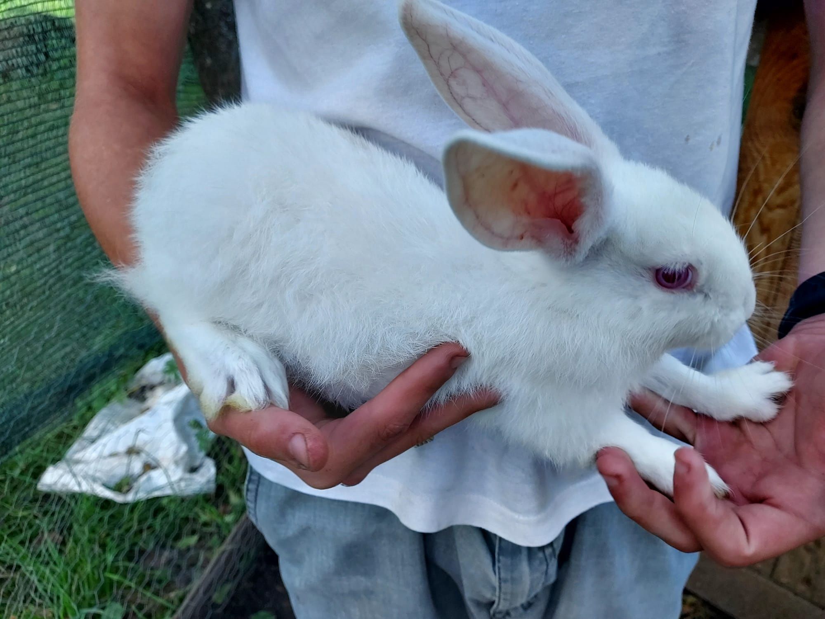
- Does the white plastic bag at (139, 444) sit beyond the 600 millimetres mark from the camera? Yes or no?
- Yes
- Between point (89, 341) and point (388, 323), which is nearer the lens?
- Point (388, 323)
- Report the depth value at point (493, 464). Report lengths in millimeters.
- Around 553 millimetres
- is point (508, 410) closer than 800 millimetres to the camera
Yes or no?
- Yes
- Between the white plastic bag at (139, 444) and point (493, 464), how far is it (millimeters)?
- Around 480 millimetres
